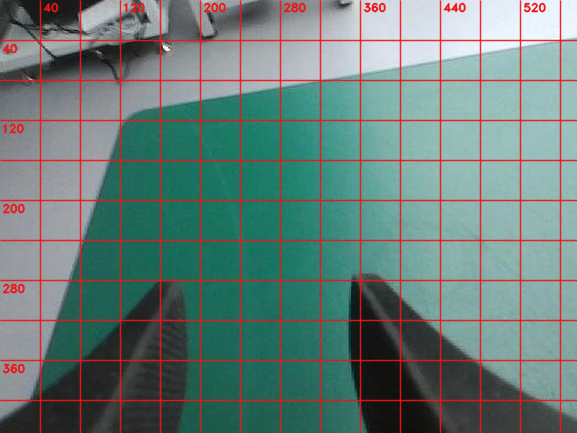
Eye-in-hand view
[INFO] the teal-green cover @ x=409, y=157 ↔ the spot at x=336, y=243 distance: 4.8 inches
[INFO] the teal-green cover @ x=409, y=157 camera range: 22.3 inches
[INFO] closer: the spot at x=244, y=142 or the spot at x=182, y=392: the spot at x=182, y=392
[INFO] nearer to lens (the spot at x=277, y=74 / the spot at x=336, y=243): the spot at x=336, y=243
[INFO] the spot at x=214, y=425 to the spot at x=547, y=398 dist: 9.8 inches
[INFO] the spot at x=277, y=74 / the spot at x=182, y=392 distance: 75.6 inches
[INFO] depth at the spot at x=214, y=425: 17.7 inches
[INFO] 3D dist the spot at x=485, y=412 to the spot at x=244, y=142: 22.7 inches
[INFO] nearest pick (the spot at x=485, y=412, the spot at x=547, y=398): the spot at x=485, y=412
